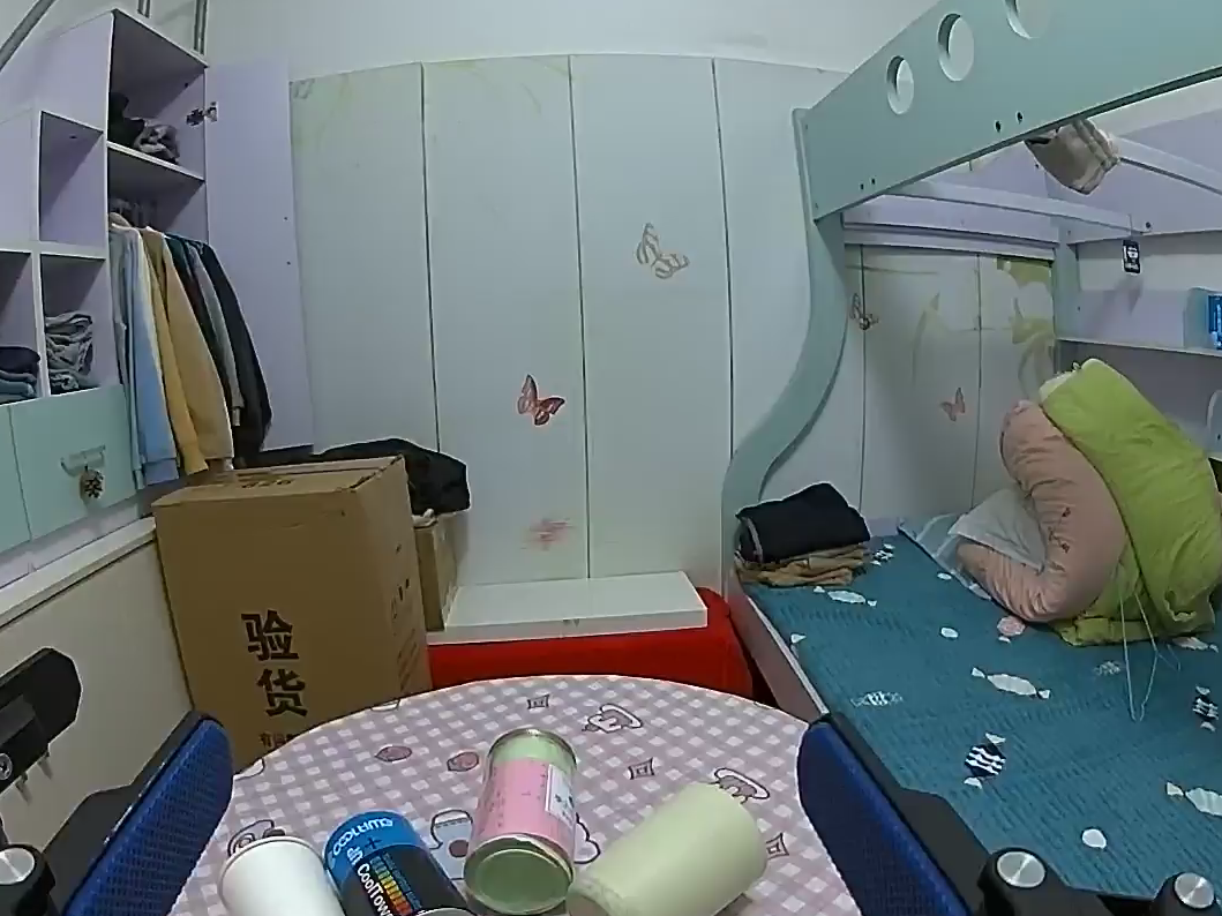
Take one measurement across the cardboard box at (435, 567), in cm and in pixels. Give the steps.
Physical size ≈ 26.9 cm
Endpoints: (434, 630), (436, 517)
Size in the image = √((436 − 434)² + (630 − 517)²) = 113 px
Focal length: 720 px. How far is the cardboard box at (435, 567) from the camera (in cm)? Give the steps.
Depth = focal length × physical size ÷ size in the image = 720 × 26.9 ÷ 113 = 171.4 cm
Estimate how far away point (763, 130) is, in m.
1.644
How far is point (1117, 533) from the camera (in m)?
1.064
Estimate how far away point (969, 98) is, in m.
0.828
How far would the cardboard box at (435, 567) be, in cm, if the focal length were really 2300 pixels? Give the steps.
Depth = focal length × physical size ÷ size in the image = 2300 × 26.9 ÷ 113 = 547.5 cm
